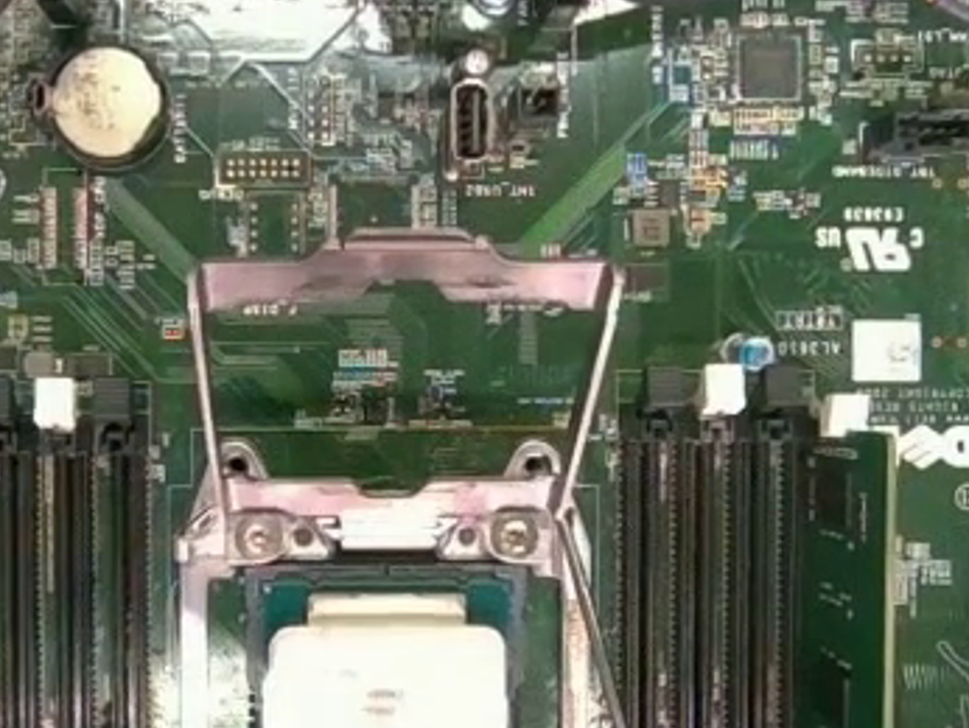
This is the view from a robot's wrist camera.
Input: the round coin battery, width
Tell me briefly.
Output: Maybe 2.0 cm.
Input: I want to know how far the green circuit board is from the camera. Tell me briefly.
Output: The green circuit board sits about 20.8 cm away.
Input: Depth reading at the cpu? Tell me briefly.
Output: About 20.1 cm.
